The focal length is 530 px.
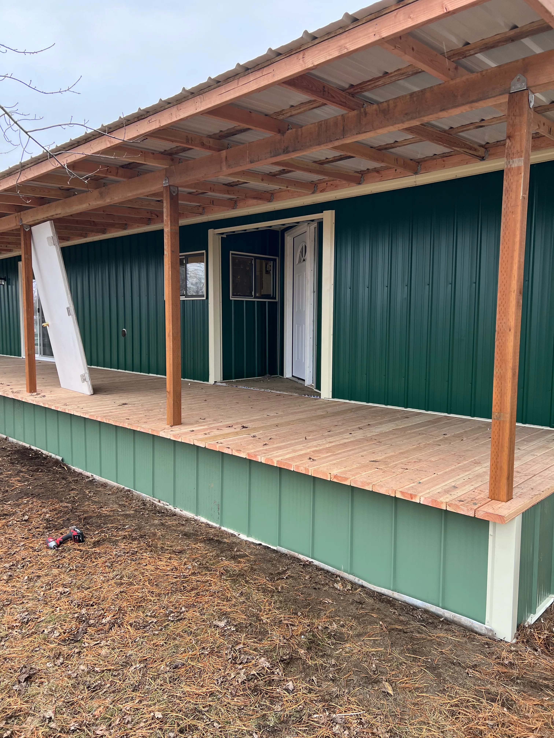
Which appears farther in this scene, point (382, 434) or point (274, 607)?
point (382, 434)

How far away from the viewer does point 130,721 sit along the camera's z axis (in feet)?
6.91

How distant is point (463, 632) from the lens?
8.87 feet

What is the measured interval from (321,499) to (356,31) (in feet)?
8.29

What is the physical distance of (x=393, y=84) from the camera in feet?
9.62

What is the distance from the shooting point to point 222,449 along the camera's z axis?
3744 mm

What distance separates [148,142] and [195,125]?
0.54 meters

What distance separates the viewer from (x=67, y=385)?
6.58 meters

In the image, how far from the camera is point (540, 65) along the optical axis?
245 cm

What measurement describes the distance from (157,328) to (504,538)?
20.5 ft

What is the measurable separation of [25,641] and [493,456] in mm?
2513

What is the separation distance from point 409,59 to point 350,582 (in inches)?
111

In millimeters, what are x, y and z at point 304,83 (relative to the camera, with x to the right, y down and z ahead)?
(141, -1488, 2768)

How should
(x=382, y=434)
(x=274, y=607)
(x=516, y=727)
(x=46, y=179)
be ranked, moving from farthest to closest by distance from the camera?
(x=46, y=179)
(x=382, y=434)
(x=274, y=607)
(x=516, y=727)

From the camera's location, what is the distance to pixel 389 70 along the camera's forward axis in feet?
9.06

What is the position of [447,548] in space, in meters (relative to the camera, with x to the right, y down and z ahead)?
(0.90, 0.95, 2.80)

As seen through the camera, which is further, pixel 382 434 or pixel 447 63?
pixel 382 434

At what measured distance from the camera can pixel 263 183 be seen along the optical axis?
5.00 metres

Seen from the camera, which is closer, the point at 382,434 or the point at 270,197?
the point at 382,434

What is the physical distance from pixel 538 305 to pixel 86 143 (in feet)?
12.2

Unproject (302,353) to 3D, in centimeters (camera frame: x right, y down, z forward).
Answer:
(34, -20, 711)

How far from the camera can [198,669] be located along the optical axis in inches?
95.1

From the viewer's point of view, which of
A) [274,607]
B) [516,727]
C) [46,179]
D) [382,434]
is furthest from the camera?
[46,179]
